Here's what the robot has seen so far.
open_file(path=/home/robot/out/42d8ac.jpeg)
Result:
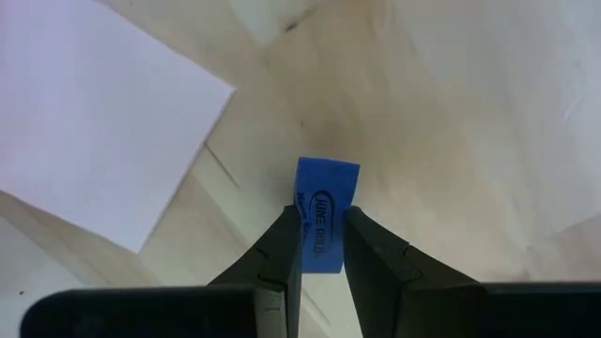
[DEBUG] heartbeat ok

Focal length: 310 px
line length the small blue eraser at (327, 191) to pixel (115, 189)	77 millimetres
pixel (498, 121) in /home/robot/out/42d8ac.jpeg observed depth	104 millimetres
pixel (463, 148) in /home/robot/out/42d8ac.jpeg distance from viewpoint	107 millimetres
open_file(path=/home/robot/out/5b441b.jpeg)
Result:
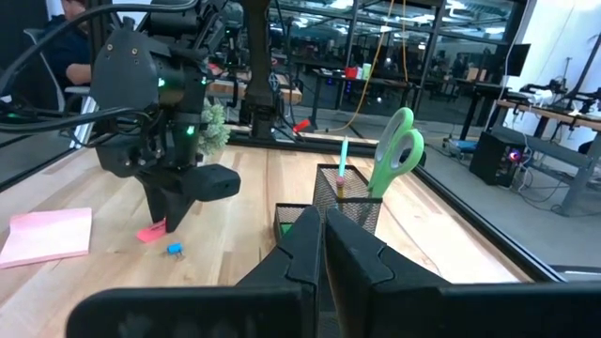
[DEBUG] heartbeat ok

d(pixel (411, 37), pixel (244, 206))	4280 millimetres
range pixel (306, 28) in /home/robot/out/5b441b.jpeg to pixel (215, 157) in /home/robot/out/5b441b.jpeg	3786 millimetres
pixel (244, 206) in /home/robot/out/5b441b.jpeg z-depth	478 millimetres
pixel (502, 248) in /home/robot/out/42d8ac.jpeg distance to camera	120 millimetres
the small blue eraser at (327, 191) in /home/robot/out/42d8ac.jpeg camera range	100 millimetres
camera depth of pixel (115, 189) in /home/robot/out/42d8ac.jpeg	110 millimetres
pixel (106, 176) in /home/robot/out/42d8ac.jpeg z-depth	108 millimetres
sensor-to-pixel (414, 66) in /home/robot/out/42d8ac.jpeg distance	98 millimetres
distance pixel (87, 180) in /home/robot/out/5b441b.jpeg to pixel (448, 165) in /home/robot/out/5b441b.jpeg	3755 millimetres
